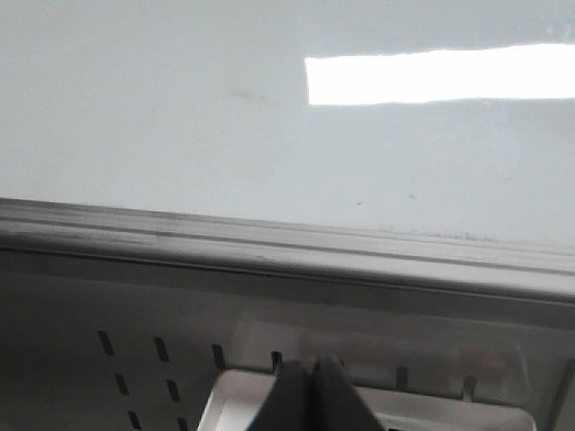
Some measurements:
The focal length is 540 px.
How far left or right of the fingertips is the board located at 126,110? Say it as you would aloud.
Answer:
Left: nine centimetres
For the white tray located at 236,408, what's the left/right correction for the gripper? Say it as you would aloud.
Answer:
Left: five centimetres
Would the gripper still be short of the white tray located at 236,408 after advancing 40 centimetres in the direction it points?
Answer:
No
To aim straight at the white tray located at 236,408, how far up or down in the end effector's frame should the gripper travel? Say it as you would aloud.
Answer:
Down: fifteen centimetres
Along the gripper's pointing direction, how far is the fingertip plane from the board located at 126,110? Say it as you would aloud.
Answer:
Seventeen centimetres
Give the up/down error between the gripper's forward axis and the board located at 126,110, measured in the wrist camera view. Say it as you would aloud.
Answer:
Up: four centimetres
